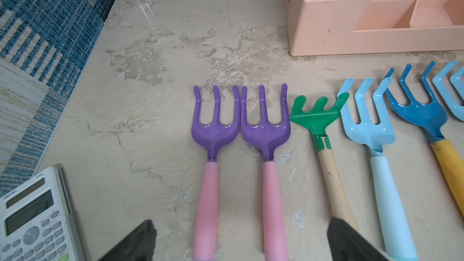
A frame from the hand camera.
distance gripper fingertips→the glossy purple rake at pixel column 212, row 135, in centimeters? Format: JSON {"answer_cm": 17.3}
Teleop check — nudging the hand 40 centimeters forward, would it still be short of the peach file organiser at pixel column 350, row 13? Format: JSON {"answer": false}
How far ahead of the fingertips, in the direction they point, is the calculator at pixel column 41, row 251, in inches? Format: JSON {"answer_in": 2.4}
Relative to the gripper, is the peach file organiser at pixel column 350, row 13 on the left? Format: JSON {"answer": false}
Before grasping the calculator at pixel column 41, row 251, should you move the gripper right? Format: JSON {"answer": false}
